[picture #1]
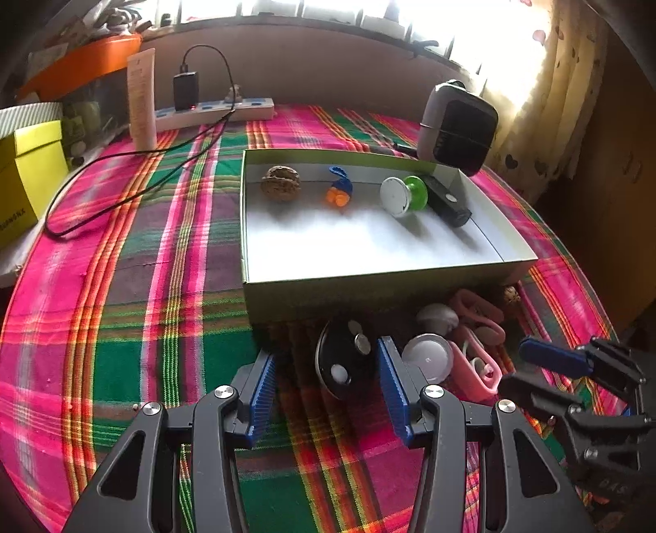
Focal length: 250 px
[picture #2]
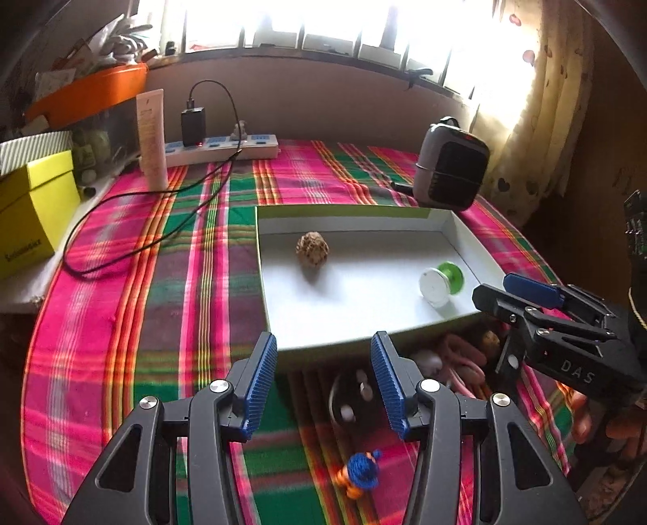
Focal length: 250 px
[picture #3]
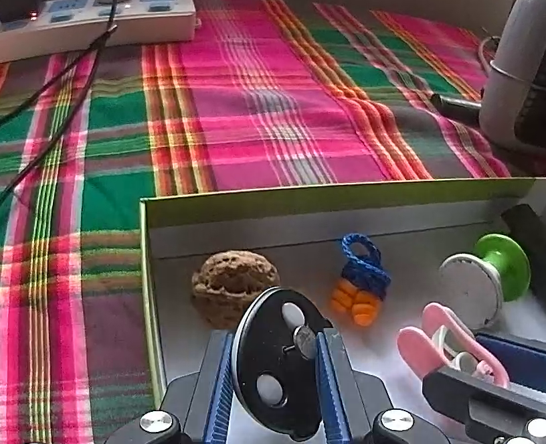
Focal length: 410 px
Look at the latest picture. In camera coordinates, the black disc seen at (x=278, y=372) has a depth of 10.9 centimetres.
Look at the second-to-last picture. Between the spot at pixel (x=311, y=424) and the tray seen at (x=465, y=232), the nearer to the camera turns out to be the spot at pixel (x=311, y=424).
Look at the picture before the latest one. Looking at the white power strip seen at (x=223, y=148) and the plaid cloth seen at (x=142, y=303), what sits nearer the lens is the plaid cloth.
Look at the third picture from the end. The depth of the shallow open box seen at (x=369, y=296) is 13.4 centimetres.
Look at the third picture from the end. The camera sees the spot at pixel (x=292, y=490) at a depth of 8.3 centimetres.
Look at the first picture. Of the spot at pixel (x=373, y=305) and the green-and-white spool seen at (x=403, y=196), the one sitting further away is the green-and-white spool seen at (x=403, y=196).
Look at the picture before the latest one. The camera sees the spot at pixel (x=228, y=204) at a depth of 27.5 centimetres.
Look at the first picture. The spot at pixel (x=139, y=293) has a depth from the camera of 12.9 centimetres.
